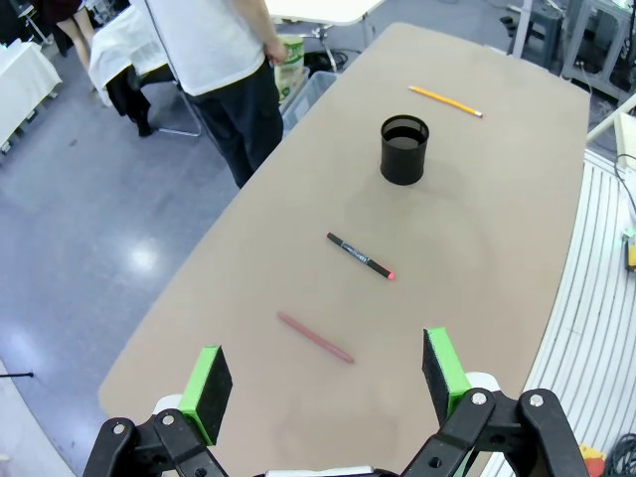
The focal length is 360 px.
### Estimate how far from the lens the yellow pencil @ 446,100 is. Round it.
72 cm

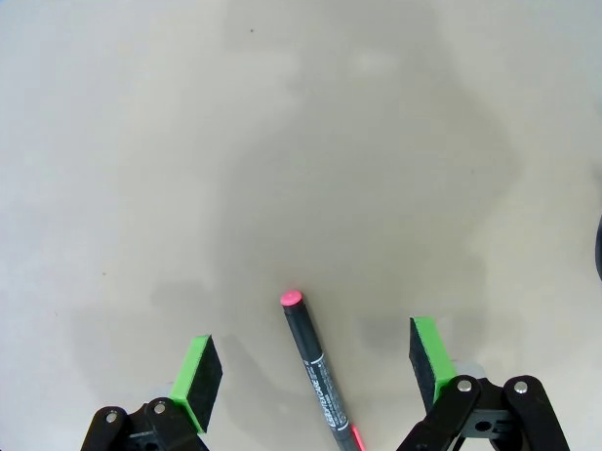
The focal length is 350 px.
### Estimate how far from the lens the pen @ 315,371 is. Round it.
16 cm

